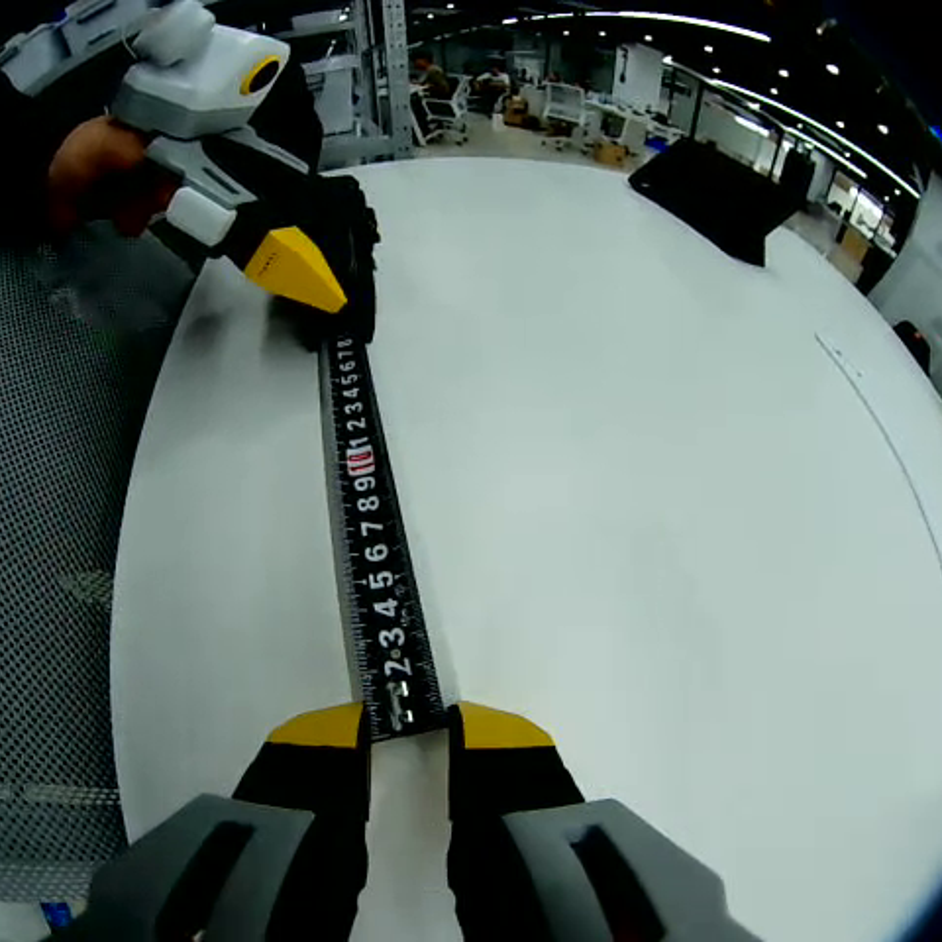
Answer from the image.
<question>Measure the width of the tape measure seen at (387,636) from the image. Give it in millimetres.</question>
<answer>Around 24mm</answer>
